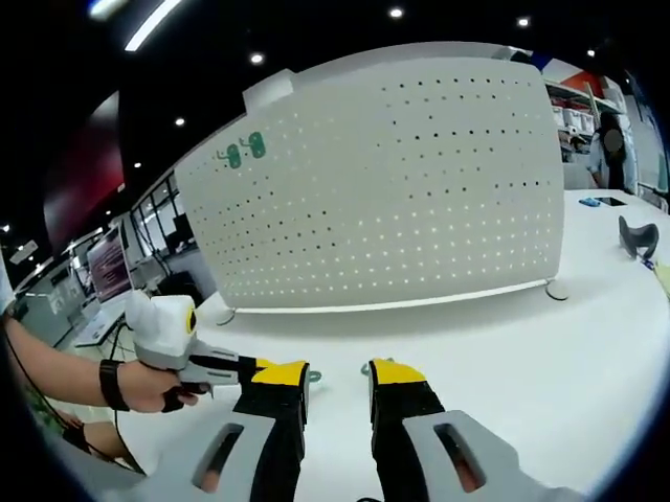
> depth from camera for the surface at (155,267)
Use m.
3.610 meters
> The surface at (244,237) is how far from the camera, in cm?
38.6 centimeters
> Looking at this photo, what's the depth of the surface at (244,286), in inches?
17.4 inches
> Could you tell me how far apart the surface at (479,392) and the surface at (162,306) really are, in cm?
33.7 centimeters
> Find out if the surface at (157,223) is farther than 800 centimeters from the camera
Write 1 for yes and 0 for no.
0
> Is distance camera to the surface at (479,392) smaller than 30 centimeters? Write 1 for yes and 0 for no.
1
